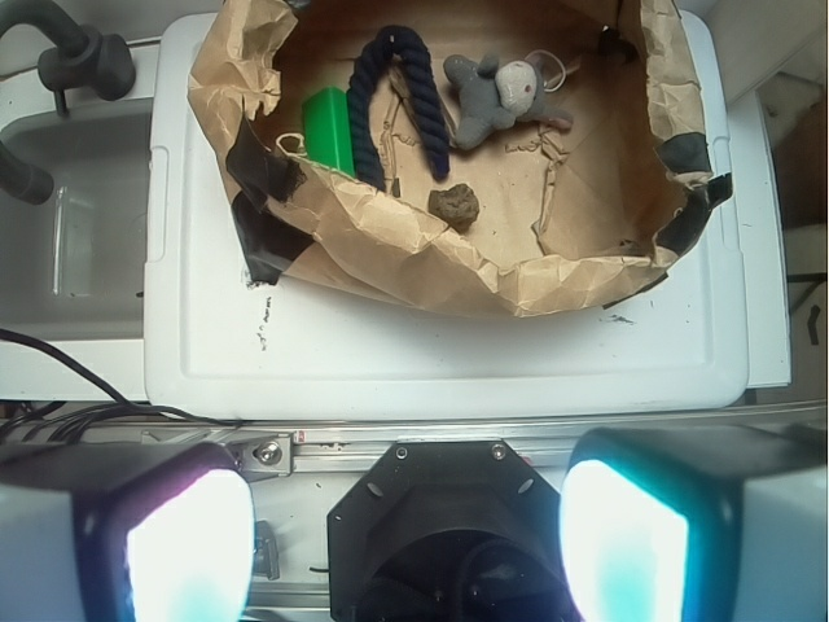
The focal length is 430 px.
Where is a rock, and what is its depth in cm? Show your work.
Position in the image: (454, 206)
Opposite edges: (436, 190), (477, 218)
Apparent size = √((477 − 436)² + (218 − 190)²) = 50 px
Actual size ≈ 3.1 cm
Distance from the camera = focal length × actual size ÷ apparent size = 430 × 3.1 ÷ 50 = 26.7 cm
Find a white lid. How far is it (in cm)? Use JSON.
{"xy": [441, 357], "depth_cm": 28.3}
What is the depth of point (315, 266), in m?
0.23
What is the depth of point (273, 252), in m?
0.24
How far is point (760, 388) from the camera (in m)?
0.28
